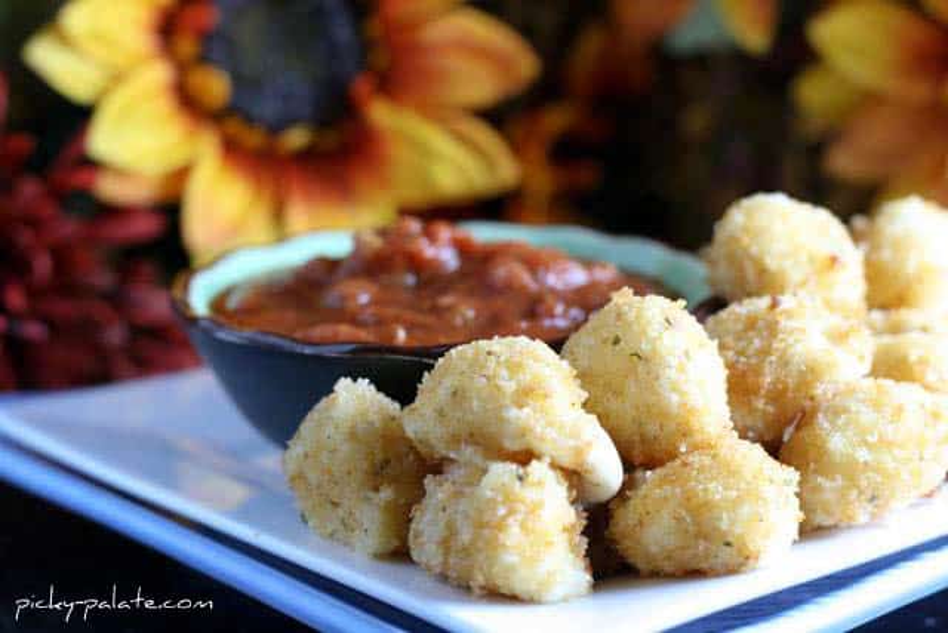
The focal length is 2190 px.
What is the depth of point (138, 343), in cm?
55.5
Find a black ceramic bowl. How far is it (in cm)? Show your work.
Position in the image: (391, 369)
Edges: (200, 352), (693, 258)
Span in the image = sqrt((693 - 200)^2 + (352 - 258)^2) = 502 px
Actual span ≈ 10.4 cm
Depth = focal length * actual span / span in the image = 2190 * 10.4 / 502 = 45.4 cm
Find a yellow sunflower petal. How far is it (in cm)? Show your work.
Position in the image: (459, 61)
Edges: (390, 65), (538, 58)
Span in the image = sqrt((538 - 390)^2 + (65 - 58)^2) = 148 px
Actual span ≈ 3.9 cm
Depth = focal length * actual span / span in the image = 2190 * 3.9 / 148 = 57.7 cm
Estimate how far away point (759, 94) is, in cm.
60.3
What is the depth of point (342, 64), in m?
0.576
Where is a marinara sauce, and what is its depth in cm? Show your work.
Position in the image: (427, 289)
Edges: (218, 298), (653, 285)
Span in the image = sqrt((653 - 218)^2 + (298 - 285)^2) = 435 px
Actual span ≈ 9.2 cm
Depth = focal length * actual span / span in the image = 2190 * 9.2 / 435 = 46.3 cm
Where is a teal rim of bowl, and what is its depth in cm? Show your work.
Position in the image: (485, 230)
Edges: (191, 279), (693, 257)
Span in the image = sqrt((693 - 191)^2 + (279 - 257)^2) = 502 px
Actual span ≈ 11.6 cm
Depth = focal length * actual span / span in the image = 2190 * 11.6 / 502 = 50.6 cm
